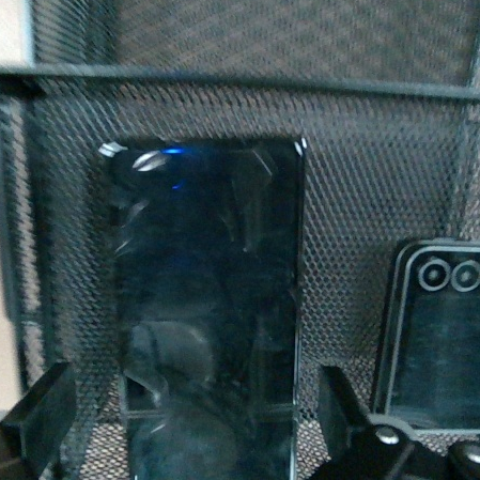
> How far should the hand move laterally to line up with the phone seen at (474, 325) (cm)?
11.0 to the right
